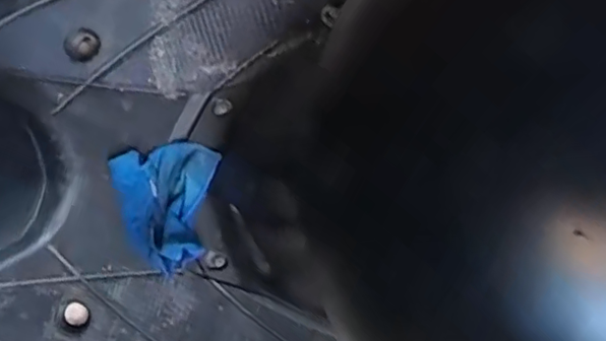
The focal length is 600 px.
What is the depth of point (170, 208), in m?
0.548
